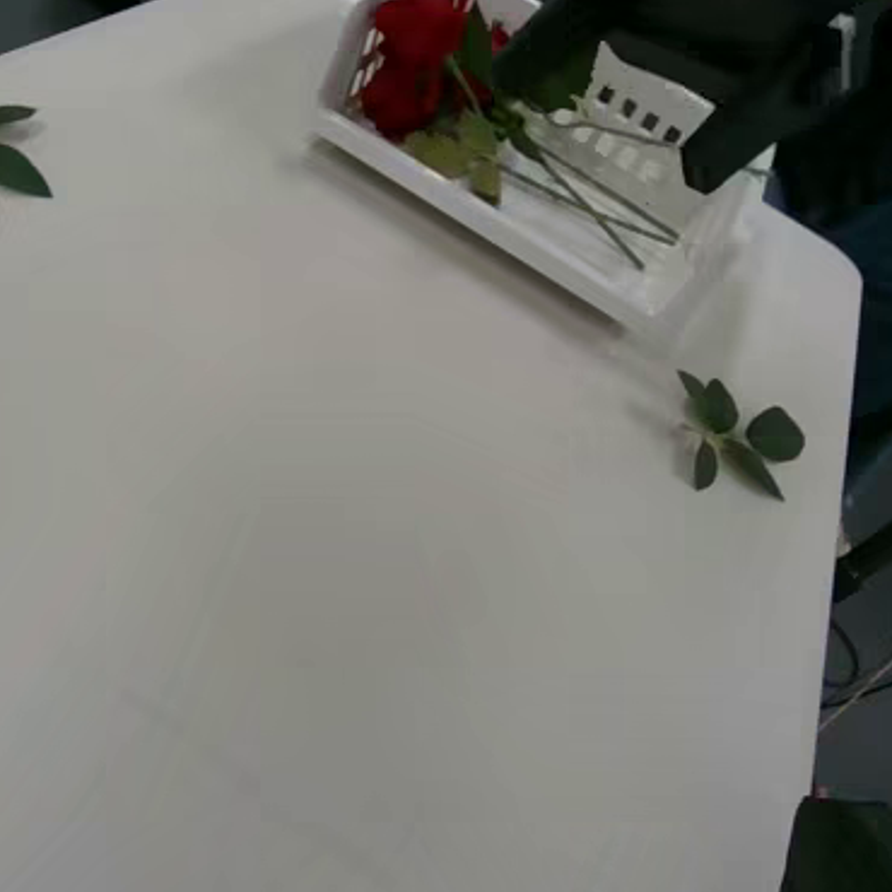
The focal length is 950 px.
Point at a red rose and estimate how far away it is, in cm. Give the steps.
Position in the image: (394, 100)
Endpoints: (363, 93), (438, 110)
Size in pixels = √((438 - 363)² + (110 - 93)²) = 77 px
Real size ≈ 6.6 cm
Depth = focal length · real size / size in pixels = 950 · 6.6 / 77 = 81.4 cm
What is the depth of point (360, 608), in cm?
50.3
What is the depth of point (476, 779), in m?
0.459
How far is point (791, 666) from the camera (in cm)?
59.0
